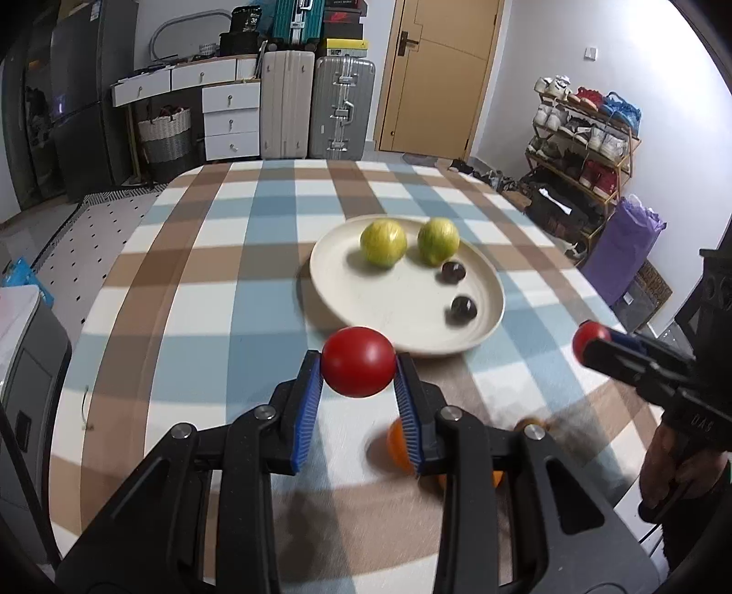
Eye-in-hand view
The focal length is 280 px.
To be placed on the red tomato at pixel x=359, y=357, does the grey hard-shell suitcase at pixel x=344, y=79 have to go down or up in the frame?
down
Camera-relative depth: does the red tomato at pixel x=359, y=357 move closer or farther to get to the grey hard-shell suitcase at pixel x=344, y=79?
farther
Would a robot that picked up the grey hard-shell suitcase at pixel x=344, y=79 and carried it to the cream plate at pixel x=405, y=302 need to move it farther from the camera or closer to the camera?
closer
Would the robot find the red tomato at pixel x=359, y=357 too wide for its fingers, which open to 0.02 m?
yes
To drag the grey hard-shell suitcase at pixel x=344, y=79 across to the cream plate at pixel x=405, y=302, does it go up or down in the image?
down
